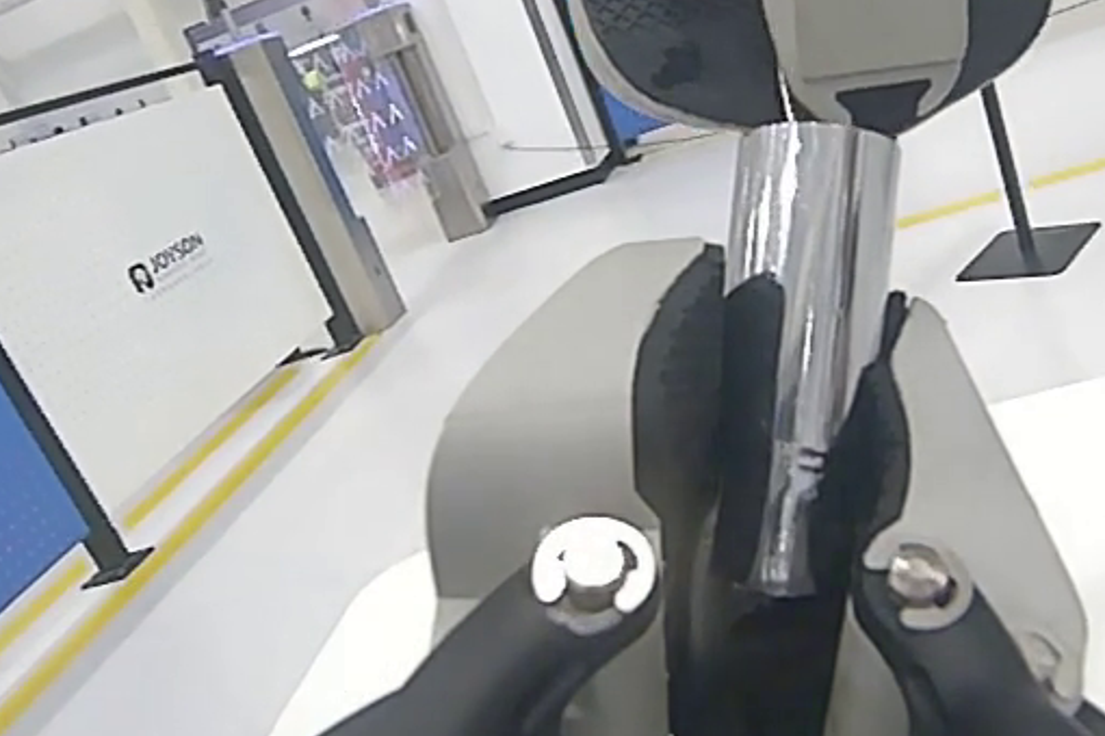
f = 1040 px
the smooth chrome cylinder measured width: 0.015 m.
the smooth chrome cylinder distance to camera: 0.111 m.
the smooth chrome cylinder longest visible dimension: 0.050 m.
